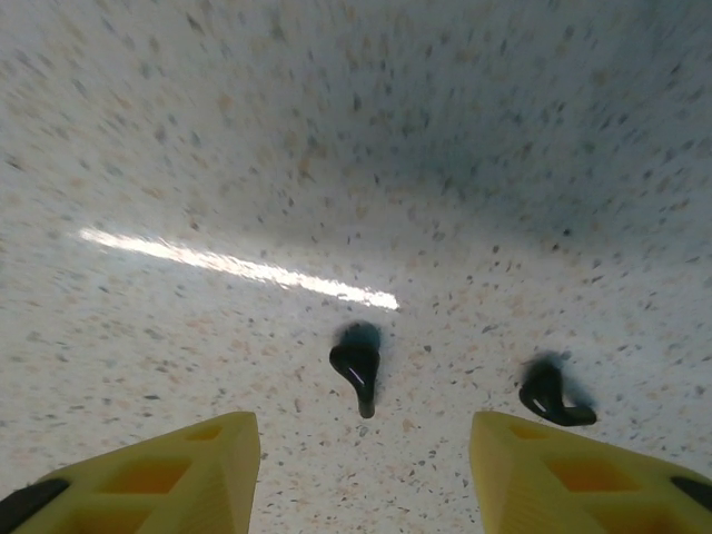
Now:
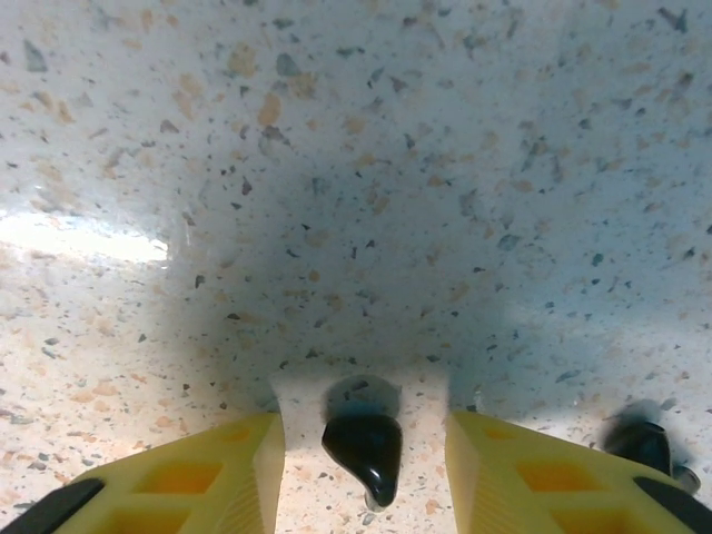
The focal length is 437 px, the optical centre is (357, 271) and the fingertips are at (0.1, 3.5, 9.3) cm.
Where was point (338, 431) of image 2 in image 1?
[339, 358]
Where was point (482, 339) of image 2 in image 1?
[429, 298]
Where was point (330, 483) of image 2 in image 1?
[337, 398]
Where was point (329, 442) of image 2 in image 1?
[335, 366]
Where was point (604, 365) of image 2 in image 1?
[514, 321]
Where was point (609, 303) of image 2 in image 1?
[508, 277]
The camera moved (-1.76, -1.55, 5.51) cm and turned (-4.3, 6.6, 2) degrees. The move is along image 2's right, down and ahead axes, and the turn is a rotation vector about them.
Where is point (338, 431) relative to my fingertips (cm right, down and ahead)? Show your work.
Match in image 1: (339, 358)
Lens distortion: small
Without the rotation = (339, 358) rotated by (4.3, -6.6, -2) degrees = (291, 327)
Disparity in y = 327 - 431 = -104 px
Pixels from centre = 327 - 271 = 56 px
Depth = (focal length * move down - pixels from centre * move ahead) / disparity = (437 * (-1.55) - 56 * 5.51) / (-104) = (-677.35 - 308.56) / (-104) = -985.91 / (-104) = 9.5 cm
Right of the camera = (x - centre x) * depth / focal length = (338 - 357) * 9.5 / 437 = -0.4 cm
Down from the camera = (y - centre y) * depth / focal length = (431 - 271) * 9.5 / 437 = 3.5 cm
Offset = (right, down, depth) - fingertips = (-0.4, 3.5, 9.5) - (0.1, 3.5, 9.3) = (-0.5, 0.0, 0.2) cm
Would the fingertips close on that exact spot? yes
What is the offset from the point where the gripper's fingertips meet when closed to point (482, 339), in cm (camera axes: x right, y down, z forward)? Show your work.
Match in image 1: (429, 298)
Lens distortion: small
Without the rotation = (429, 298) rotated by (4.3, -6.6, -2) degrees = (378, 263)
Disparity in x = 378 - 482 = -104 px
Pixels from centre = 378 - 357 = 21 px
Depth = (focal length * move right - pixels from centre * move ahead) / disparity = (437 * (-1.76) - 21 * 5.51) / (-104) = (-769.12 - 115.71) / (-104) = -884.83 / (-104) = 8.5 cm
Right of the camera = (x - centre x) * depth / focal length = (482 - 357) * 8.5 / 437 = 2.4 cm
Down from the camera = (y - centre y) * depth / focal length = (339 - 271) * 8.5 / 437 = 1.3 cm
Offset = (right, down, depth) - fingertips = (2.4, 1.3, 8.5) - (0.1, 3.5, 9.3) = (2.3, -2.2, -0.8) cm
Would the fingertips close on that exact spot? no
